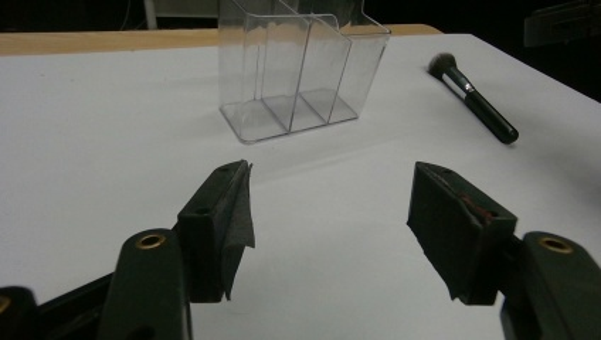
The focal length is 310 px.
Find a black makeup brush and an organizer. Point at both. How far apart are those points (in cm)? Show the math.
Black makeup brush: at (442, 70), depth ≈ 39.5 cm
Organizer: at (301, 46), depth ≈ 20.9 cm
Difference in the image plane ≈ 19.0 cm
Depth difference = 39.5 - 20.9 = 18.6 cm
Total distance = √(difference in the image plane² + depth difference²) = √(19.0² + 18.6²) = 26.6 cm
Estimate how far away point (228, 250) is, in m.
0.082
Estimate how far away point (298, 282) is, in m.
0.173
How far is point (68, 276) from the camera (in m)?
0.151
